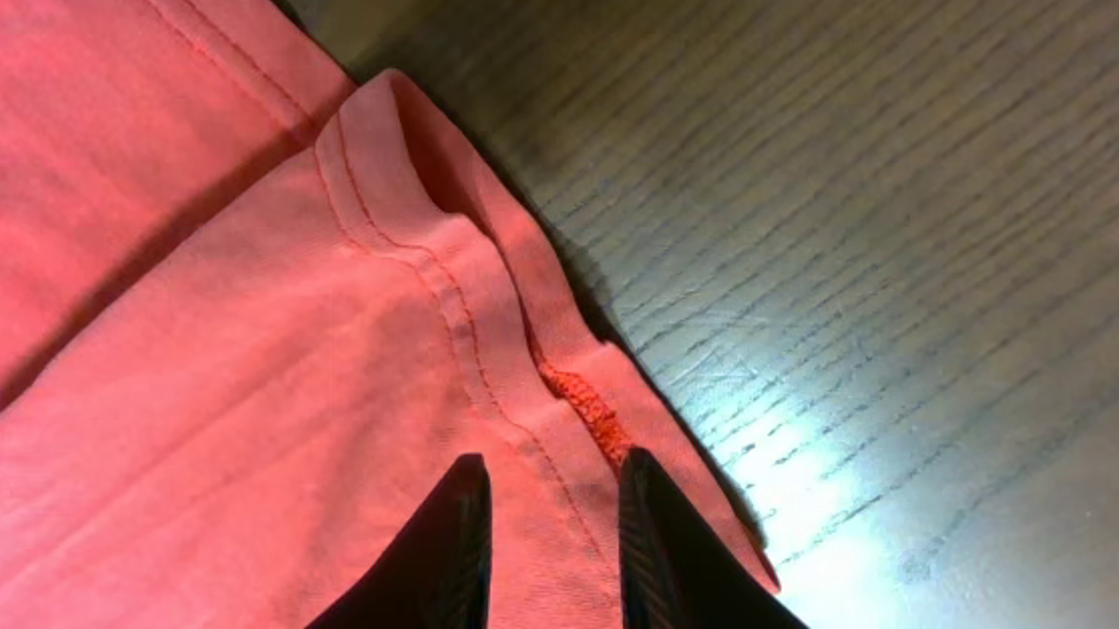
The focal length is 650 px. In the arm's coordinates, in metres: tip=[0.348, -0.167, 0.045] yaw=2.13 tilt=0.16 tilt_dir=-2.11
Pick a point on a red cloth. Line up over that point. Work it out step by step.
Red cloth: pixel (246, 310)
Spot straight below the gripper: (568, 354)
Gap right in the image ~ -0.072 m
Gap up in the image ~ 0.009 m
Image right, in the arm's axes = (cos(yaw), sin(yaw)) = (cos(2.13), sin(2.13)) = (-0.531, 0.848)
Image up, in the arm's axes = (-sin(yaw), cos(yaw)) = (-0.848, -0.531)
Move = gap right * image right + gap up * image up = -0.072 * (-0.531, 0.848) + 0.009 * (-0.848, -0.531) = (0.031, -0.066) m
Target = tip + move = (0.348, -0.167) + (0.031, -0.066) = (0.379, -0.233) m
Length of the move = sqrt(0.031**2 + (-0.066)**2) = 0.073 m
Lined up to begin with (within 0.02 m)? 0.073 >= 0.02, so no
